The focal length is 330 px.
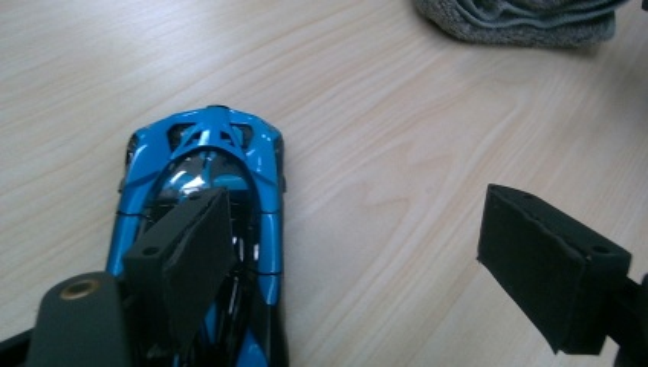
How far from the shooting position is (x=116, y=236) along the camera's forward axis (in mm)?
115

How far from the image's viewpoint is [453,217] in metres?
0.170

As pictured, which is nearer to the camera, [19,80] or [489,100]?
[19,80]

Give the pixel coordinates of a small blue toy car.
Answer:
(214, 139)

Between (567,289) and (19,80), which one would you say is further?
(19,80)

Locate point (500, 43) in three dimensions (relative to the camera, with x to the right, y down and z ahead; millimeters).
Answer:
(132, -105, 247)

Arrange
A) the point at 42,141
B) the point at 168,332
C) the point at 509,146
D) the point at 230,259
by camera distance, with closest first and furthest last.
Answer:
the point at 168,332
the point at 230,259
the point at 42,141
the point at 509,146

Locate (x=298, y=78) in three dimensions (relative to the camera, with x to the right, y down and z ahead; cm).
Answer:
(-1.6, -6.4, 20.3)

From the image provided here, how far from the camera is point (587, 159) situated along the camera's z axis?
0.663ft

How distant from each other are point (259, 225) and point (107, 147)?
0.314 ft

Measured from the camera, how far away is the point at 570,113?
8.68 inches

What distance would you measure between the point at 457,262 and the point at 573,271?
101 millimetres

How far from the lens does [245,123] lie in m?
0.158

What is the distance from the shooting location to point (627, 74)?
25.0 centimetres

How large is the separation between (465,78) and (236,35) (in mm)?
155

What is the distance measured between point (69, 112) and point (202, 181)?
0.097 m

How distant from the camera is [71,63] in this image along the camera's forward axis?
0.186m

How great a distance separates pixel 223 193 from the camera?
0.089 metres
